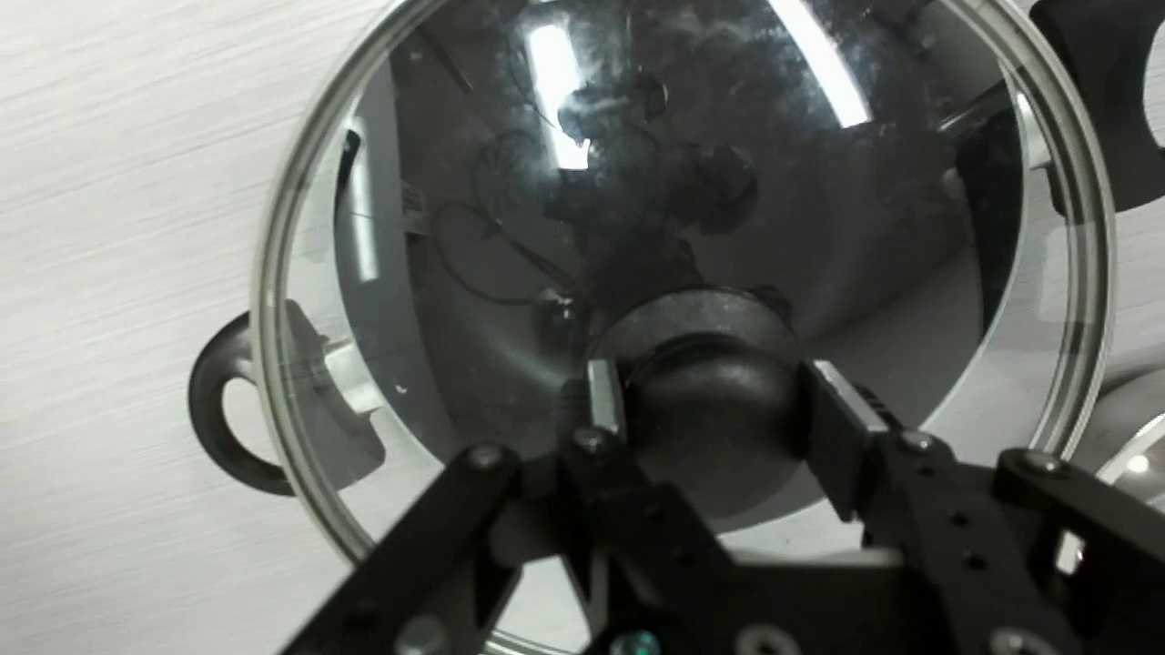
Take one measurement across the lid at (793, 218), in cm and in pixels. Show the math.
Physical size ≈ 24.0 cm
Edge pixels: (255, 299), (1102, 173)
Size in the image = √((1102 - 255)² + (299 - 173)²) = 856 px
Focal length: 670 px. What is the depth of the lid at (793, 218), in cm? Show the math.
Distance = focal length · physical size / size in the image = 670 · 24.0 / 856 = 18.8 cm
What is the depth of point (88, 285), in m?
0.35
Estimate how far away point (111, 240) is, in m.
0.34
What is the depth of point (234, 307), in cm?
35.5
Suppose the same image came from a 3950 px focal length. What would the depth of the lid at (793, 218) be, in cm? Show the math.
Distance = focal length · physical size / size in the image = 3950 · 24.0 / 856 = 110.7 cm
